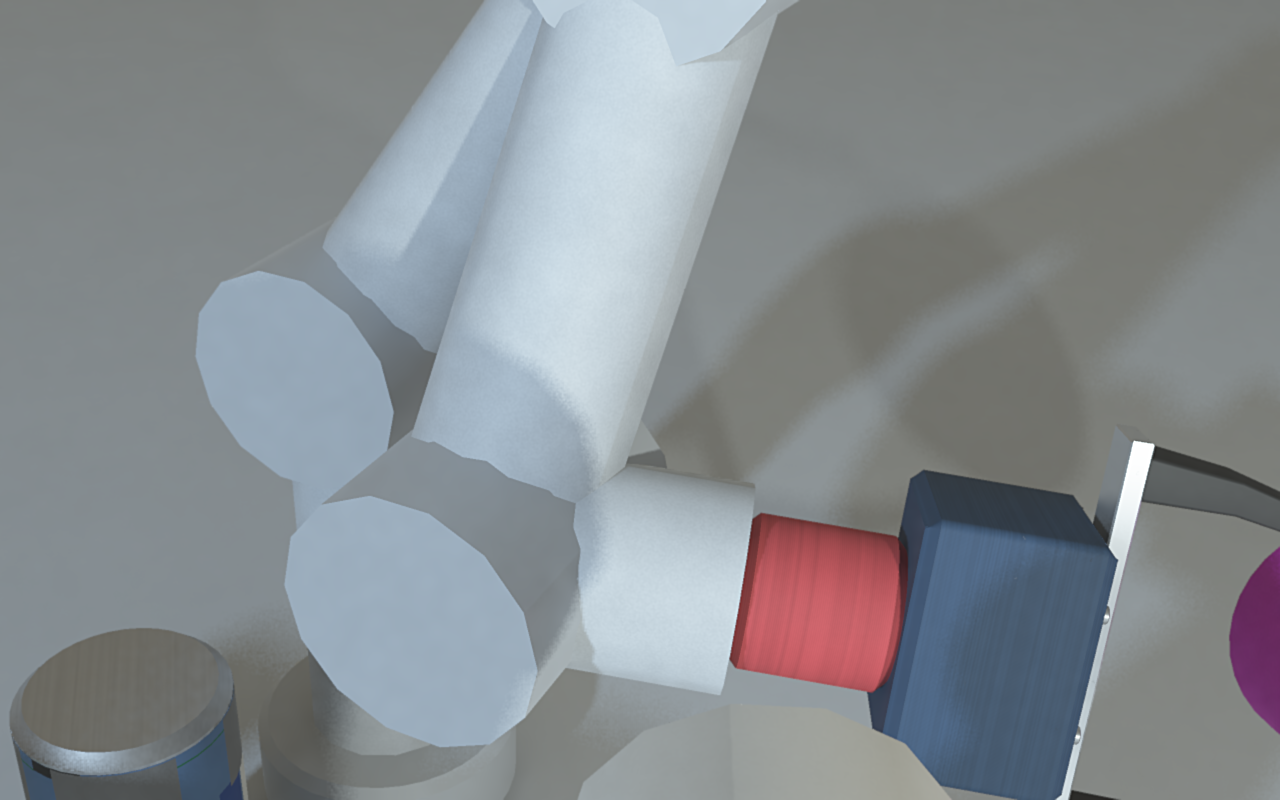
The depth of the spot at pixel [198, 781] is 18 inches.
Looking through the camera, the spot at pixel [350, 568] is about 15 inches away.
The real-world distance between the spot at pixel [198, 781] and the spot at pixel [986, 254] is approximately 30 inches.
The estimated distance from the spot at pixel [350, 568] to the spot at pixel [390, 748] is 8 inches.
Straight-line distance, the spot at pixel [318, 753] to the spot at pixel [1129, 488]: 13 inches.
